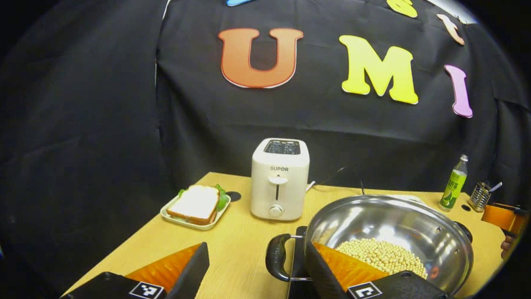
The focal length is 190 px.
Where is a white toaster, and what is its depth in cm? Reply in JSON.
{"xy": [280, 155], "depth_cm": 39.3}
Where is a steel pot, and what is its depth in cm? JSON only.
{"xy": [391, 219], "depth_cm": 28.8}
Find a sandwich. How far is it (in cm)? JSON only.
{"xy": [196, 204], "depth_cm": 39.6}
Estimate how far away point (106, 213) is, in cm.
48.0
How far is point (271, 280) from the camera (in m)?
0.248
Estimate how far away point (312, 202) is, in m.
0.503
